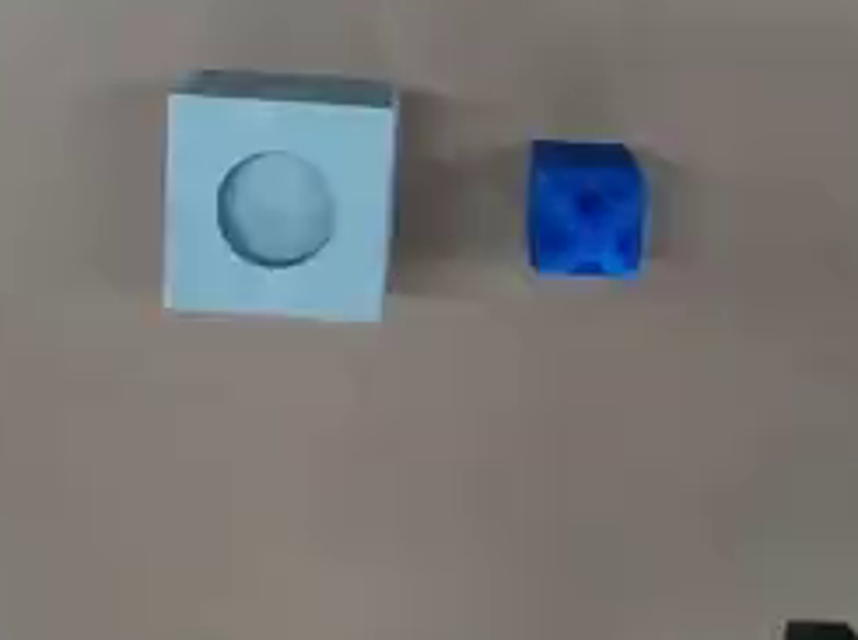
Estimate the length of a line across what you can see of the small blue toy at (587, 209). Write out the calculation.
Physical size ≈ 4.7 cm
Endpoints: (530, 209), (646, 209)
Apparent size = 646 - 530 = 116 px
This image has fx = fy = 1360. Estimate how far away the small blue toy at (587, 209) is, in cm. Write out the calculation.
Distance = focal length × physical size / apparent size = 1360 × 4.7 / 116 = 55.1 cm
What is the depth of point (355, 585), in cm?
67.3
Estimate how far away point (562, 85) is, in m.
0.621
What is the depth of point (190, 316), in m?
0.642
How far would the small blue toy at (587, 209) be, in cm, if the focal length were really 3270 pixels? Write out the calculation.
Distance = focal length × physical size / apparent size = 3270 × 4.7 / 116 = 132.5 cm
